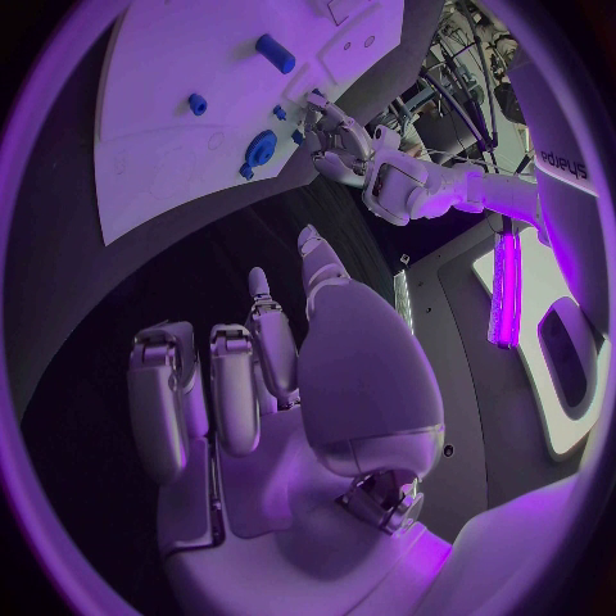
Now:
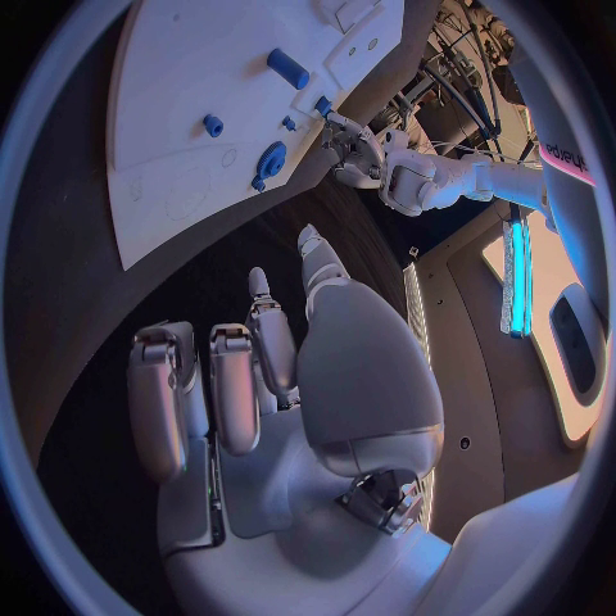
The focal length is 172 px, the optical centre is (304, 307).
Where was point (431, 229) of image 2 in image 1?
[424, 238]
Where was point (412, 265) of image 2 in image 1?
[403, 272]
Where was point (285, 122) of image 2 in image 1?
[275, 111]
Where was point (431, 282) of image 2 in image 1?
[421, 290]
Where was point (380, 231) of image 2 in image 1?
[373, 236]
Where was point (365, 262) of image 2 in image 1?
[355, 265]
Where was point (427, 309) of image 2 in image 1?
[416, 317]
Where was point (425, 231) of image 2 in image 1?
[416, 240]
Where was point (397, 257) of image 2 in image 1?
[388, 263]
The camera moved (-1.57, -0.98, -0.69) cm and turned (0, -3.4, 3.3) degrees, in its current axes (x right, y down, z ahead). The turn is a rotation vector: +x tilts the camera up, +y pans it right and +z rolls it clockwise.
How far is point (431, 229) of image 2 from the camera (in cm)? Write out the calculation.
Match in image 1: (424, 238)
Lens distortion: too large to triangulate
Depth by eye ~ 215.5 cm
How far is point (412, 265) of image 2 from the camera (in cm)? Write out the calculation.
Match in image 1: (403, 272)
Lens distortion: too large to triangulate
Depth by eye ~ 243.6 cm
